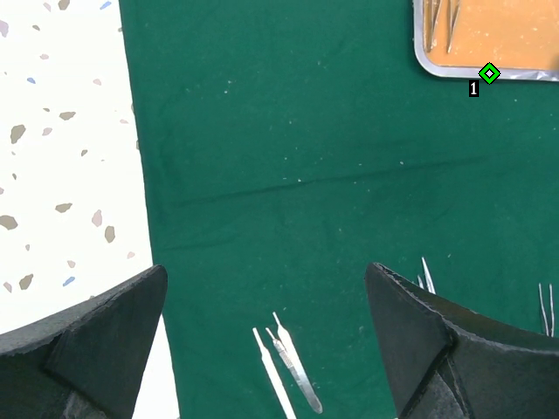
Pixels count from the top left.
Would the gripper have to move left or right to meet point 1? Right.
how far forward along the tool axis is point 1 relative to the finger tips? 33.6 cm.
